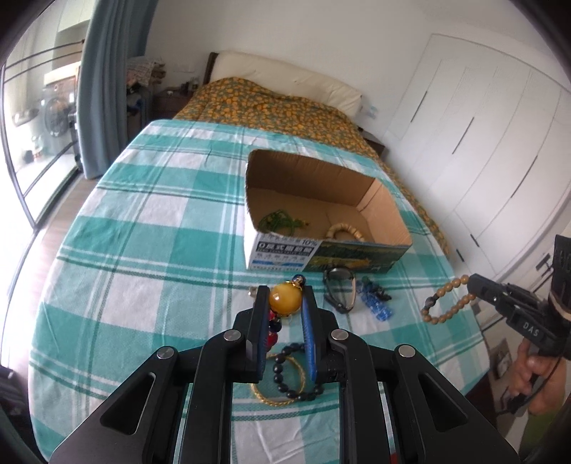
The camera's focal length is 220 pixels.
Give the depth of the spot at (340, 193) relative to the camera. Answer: about 480 mm
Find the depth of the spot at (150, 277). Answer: about 253 mm
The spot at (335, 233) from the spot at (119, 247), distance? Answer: about 376 mm
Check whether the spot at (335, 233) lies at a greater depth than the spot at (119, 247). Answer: yes
